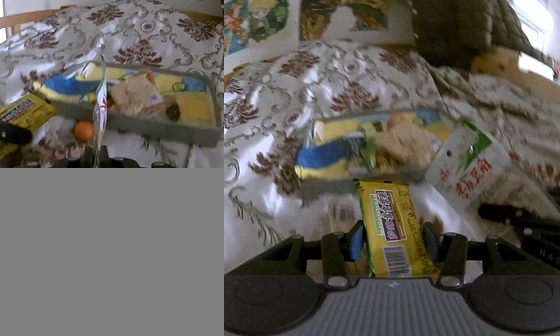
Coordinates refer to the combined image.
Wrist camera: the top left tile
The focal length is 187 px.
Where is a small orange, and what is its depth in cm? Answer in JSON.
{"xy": [84, 130], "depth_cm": 30.5}
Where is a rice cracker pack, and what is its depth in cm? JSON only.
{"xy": [136, 93], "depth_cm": 33.0}
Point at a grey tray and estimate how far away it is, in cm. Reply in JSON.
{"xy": [155, 130], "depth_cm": 27.8}
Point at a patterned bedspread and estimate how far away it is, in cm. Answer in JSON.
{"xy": [143, 33], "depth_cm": 65.9}
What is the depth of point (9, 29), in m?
0.780
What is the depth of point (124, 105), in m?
0.319
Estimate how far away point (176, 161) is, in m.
0.245
